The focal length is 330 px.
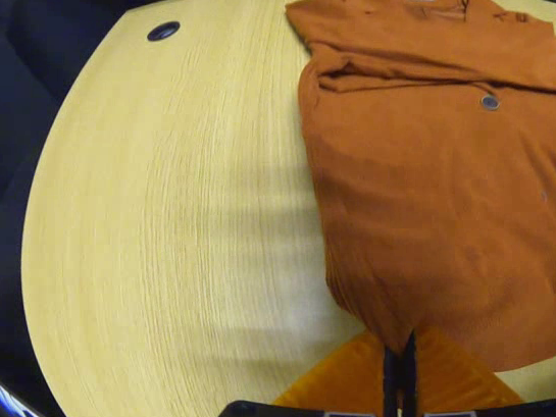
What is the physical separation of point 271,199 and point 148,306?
15.0 centimetres

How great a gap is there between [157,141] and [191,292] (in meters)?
0.175

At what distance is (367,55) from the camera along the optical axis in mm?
306

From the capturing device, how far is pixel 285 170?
278mm

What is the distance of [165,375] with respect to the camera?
0.227 meters

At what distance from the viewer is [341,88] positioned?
0.969 feet

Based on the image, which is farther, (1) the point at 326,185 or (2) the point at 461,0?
(2) the point at 461,0

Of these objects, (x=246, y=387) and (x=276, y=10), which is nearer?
(x=246, y=387)

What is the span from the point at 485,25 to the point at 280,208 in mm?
392

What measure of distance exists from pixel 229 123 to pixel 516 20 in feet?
1.477

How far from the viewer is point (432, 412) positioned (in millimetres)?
69

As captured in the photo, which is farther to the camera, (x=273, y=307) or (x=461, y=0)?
(x=461, y=0)

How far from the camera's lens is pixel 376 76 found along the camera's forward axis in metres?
0.299

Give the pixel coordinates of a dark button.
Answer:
(489, 101)

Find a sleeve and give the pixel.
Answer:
(448, 60)

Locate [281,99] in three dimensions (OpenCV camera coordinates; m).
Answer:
(-0.003, -0.123, 0.315)

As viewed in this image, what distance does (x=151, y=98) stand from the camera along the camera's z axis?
1.166 ft

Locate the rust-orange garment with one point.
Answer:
(467, 198)

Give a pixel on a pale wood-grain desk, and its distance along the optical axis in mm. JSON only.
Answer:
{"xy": [181, 208], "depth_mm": 283}

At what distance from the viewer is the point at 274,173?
279mm

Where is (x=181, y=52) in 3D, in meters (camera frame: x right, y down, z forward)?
(-0.152, -0.226, 0.387)
